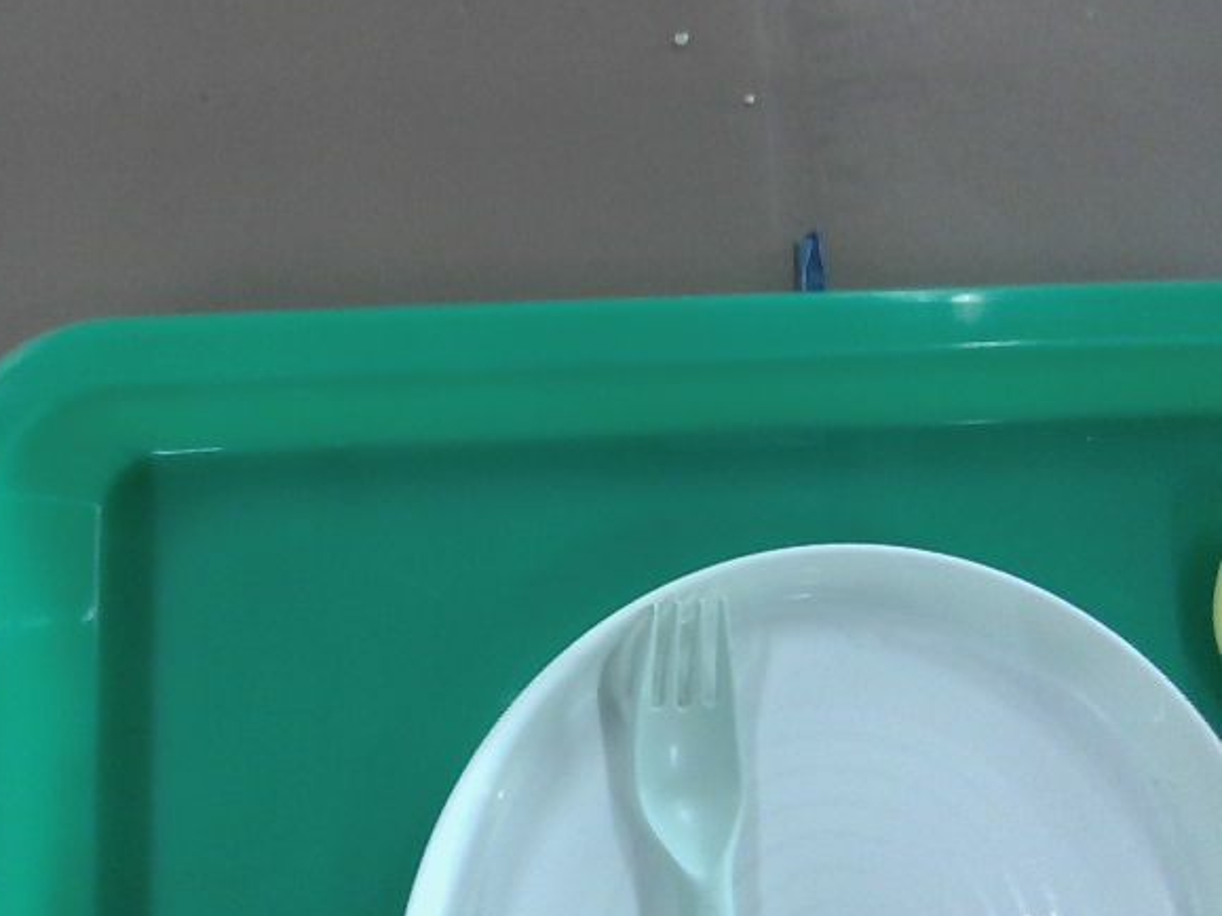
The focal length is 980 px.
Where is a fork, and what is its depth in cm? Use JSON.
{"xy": [689, 769], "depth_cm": 20.7}
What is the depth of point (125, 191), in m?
0.237
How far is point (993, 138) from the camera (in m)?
0.248
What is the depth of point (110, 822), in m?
0.207
